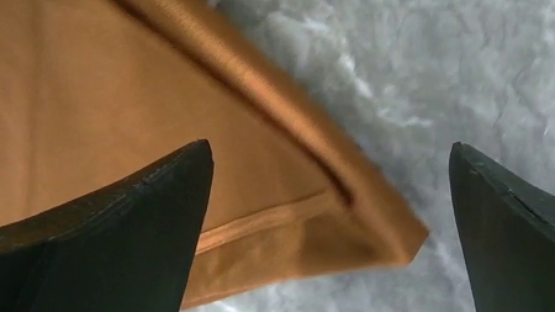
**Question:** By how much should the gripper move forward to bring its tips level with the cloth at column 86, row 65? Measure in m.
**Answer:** That'd be 0.057 meters.

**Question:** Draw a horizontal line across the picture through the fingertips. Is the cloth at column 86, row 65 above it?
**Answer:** Yes.

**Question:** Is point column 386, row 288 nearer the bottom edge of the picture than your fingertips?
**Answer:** Yes.

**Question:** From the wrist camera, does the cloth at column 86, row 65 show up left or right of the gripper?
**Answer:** Left, no doubt.

